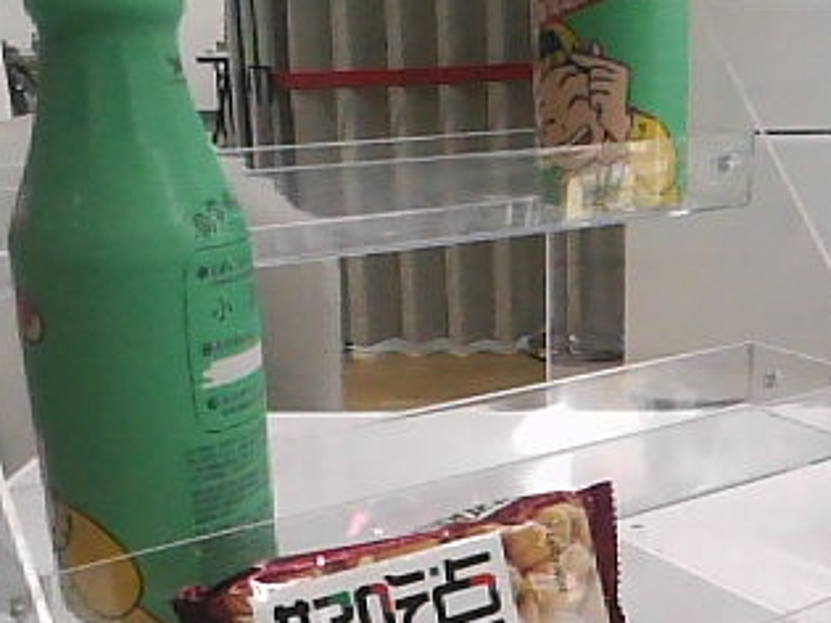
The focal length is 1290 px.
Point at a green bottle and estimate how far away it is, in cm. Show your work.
Pixel: (127, 233)
Edge pixels: (13, 279), (251, 251)
Apparent span = sqrt((251 - 13)^2 + (279 - 251)^2) = 240 px
Physical span: about 6.4 cm
Depth = focal length * physical span / apparent span = 1290 * 6.4 / 240 = 34.4 cm
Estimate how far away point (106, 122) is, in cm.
34.2
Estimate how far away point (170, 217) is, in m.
0.348
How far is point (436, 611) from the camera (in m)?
0.374
